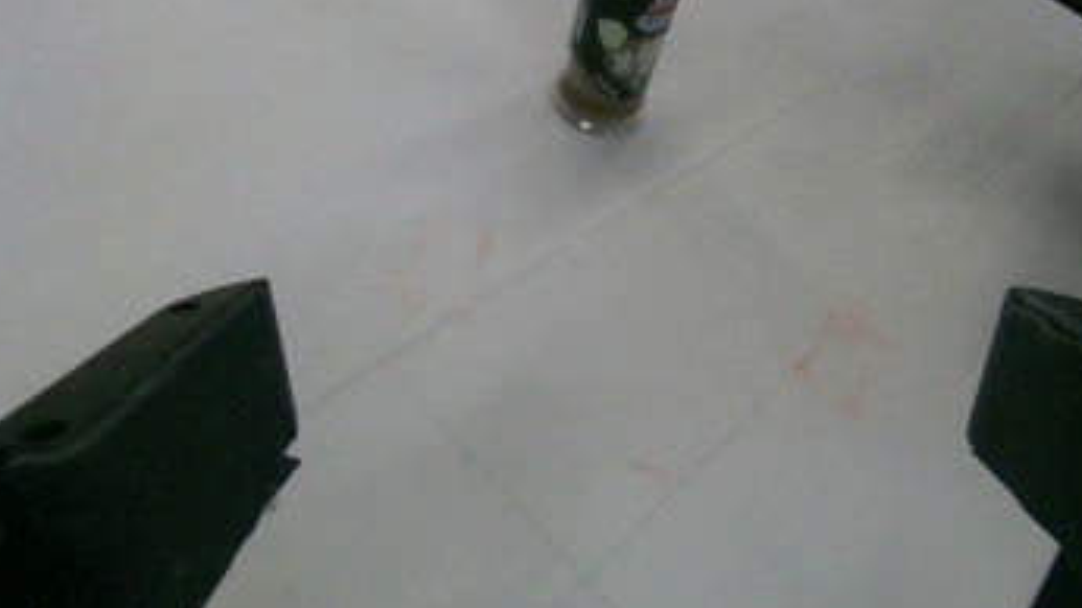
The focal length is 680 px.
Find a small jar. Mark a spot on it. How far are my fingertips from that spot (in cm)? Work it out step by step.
Where the fingertips would meet: pixel (620, 340), depth ~ 10.8 cm
Small jar: pixel (609, 101), depth ~ 28.2 cm
Forward = object depth - fingertip depth = 28.2 - 10.8 = 17.4 cm
Right of the fingertips ~ 0.4 cm
Down from the fingertips ~ -10.7 cm
Total distance = sqrt(forward**2 + right**2 + down**2) = sqrt(17.4**2 + 0.4**2 + (-10.7)**2) = 20.4 cm
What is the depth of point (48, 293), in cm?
20.1
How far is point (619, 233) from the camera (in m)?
0.268
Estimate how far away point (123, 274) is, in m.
0.209
